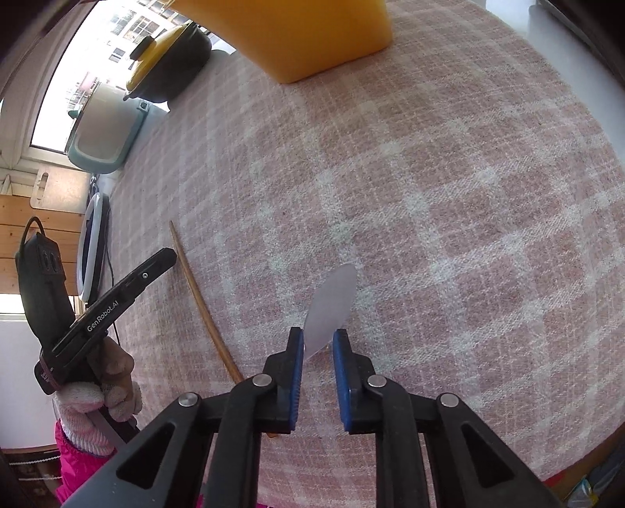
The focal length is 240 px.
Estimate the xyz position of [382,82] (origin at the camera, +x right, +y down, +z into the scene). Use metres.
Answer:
(0.050, -0.139, 0.131)

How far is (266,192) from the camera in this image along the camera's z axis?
166 mm

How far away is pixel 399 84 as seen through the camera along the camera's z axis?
125 mm

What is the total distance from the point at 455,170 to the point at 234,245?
0.530 ft

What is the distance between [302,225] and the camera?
0.15m

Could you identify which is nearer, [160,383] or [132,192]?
[160,383]

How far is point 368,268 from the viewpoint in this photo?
0.438 ft

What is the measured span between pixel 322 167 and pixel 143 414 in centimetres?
42.6

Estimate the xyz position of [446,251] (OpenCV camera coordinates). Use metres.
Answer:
(0.070, -0.011, 0.114)

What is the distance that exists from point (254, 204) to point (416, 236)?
0.12 meters

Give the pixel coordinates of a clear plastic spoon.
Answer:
(332, 301)

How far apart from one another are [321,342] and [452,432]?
9.1 cm

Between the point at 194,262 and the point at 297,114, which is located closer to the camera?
the point at 297,114

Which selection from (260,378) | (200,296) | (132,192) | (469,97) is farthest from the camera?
(132,192)

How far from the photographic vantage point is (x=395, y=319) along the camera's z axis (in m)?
0.12

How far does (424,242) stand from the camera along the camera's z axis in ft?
0.39

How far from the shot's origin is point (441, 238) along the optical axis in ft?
0.38

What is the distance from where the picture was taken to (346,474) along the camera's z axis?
5.07 inches
